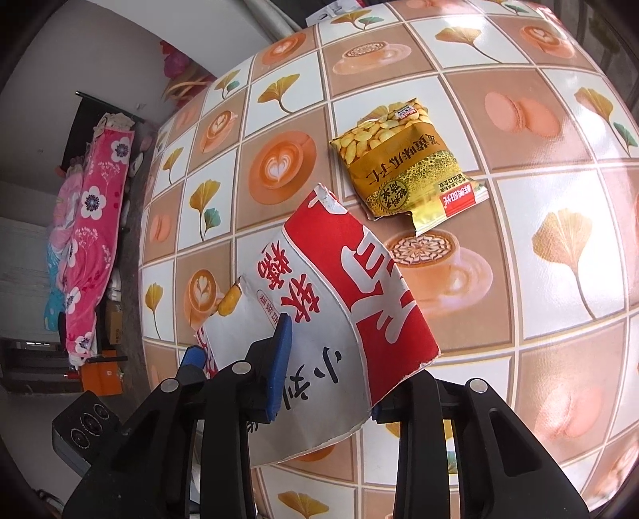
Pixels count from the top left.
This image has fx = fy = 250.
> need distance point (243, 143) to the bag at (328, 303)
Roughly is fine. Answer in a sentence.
The estimated distance from the bag at (328, 303) to point (243, 143) is 0.24 m.
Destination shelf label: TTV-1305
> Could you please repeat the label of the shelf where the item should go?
The destination shelf label is TTV-1305.
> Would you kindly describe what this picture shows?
A black gripper with blue tips is at a red and white packet on a table with a tile-patterned cover, with a golden packet nearby and pink floral bedding in the background.
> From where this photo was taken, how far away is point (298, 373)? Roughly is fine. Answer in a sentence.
The range from the camera to point (298, 373) is 0.10 m.
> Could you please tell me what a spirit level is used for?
A spirit level is used to check whether a surface is perfectly horizontal or vertical.
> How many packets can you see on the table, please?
Two packets
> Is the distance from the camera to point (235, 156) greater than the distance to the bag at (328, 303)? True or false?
True.
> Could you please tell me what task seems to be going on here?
The gripper seems to be picking up or moving a red and white packet on the table.
